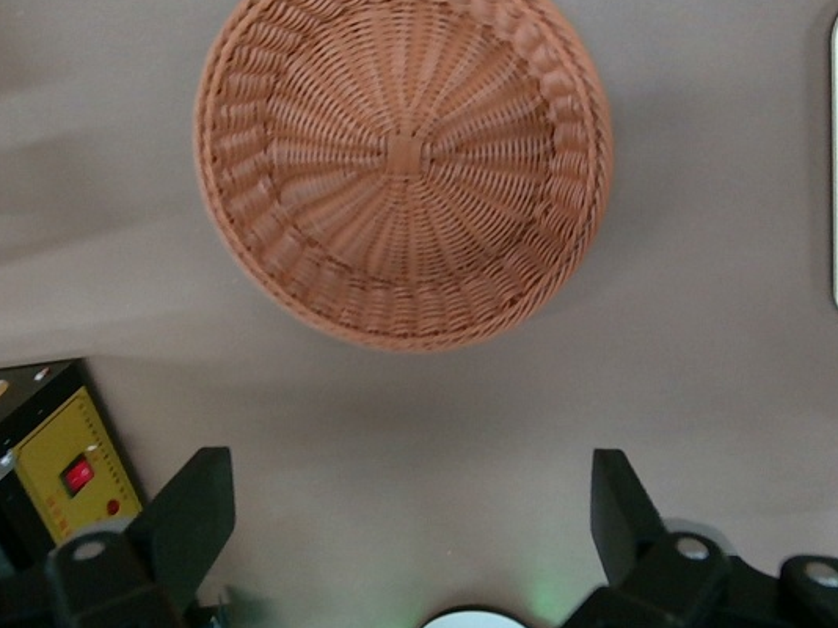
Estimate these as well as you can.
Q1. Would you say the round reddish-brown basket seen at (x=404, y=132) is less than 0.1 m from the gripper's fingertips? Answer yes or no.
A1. no

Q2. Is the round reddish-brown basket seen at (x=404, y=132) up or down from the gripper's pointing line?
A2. up

